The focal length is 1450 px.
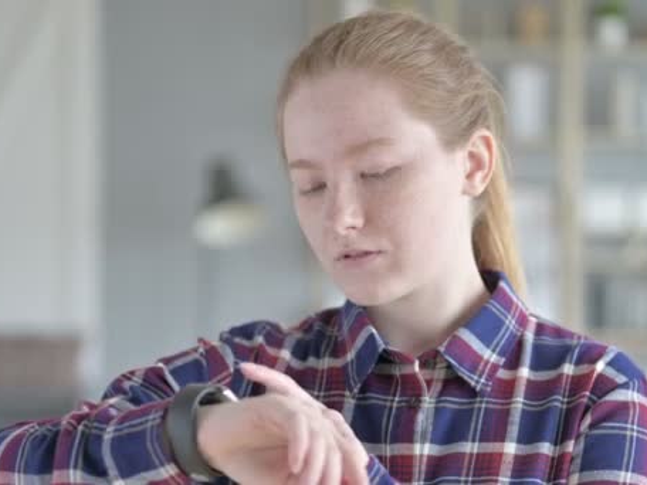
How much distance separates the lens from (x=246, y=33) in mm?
7444

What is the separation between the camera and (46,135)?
7.31 m

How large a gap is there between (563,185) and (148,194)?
83.4 inches

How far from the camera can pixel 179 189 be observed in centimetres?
742

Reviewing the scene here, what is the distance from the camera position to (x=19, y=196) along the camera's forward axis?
7.30 metres

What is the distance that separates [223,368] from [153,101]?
6.24 metres

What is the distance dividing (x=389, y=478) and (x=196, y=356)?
27 centimetres

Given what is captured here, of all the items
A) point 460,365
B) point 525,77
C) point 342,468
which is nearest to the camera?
point 342,468

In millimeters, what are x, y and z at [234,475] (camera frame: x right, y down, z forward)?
(-64, 169, 1051)

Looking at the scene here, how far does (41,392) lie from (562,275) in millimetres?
2652

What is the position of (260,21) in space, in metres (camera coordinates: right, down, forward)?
(-0.32, -1.13, 7.45)

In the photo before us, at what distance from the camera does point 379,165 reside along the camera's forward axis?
47.3 inches

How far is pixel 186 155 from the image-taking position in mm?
7413

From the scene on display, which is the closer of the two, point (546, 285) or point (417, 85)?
point (417, 85)

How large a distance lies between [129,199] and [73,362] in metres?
1.15

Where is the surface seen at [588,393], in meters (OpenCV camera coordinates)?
(0.22, 0.13, 1.21)

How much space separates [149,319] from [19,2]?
5.66 ft

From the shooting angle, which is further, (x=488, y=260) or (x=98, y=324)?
(x=98, y=324)

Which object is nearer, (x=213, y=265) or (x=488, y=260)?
(x=488, y=260)

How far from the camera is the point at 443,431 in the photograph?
47.9 inches

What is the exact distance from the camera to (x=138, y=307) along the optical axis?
7.41m

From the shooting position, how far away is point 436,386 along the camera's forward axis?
1.26 m

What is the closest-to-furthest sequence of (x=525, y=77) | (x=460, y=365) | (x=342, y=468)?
1. (x=342, y=468)
2. (x=460, y=365)
3. (x=525, y=77)
